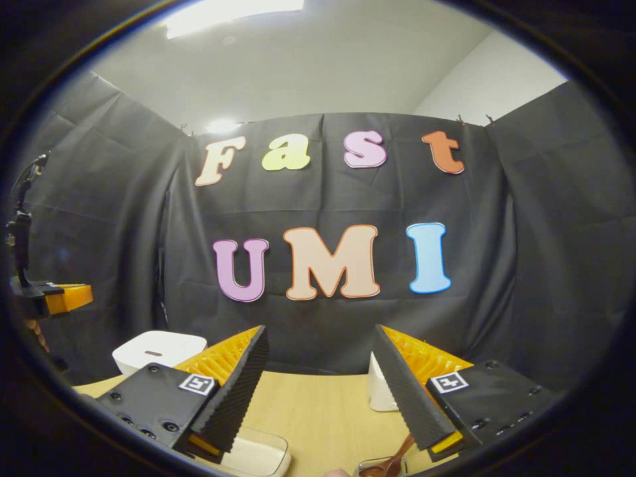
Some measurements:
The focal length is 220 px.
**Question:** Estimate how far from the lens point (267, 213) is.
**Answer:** About 88.3 cm.

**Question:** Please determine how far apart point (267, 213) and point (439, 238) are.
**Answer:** About 72.2 cm.

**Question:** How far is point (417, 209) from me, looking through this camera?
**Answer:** About 80.9 cm.

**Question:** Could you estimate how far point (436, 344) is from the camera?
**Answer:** About 63.8 cm.

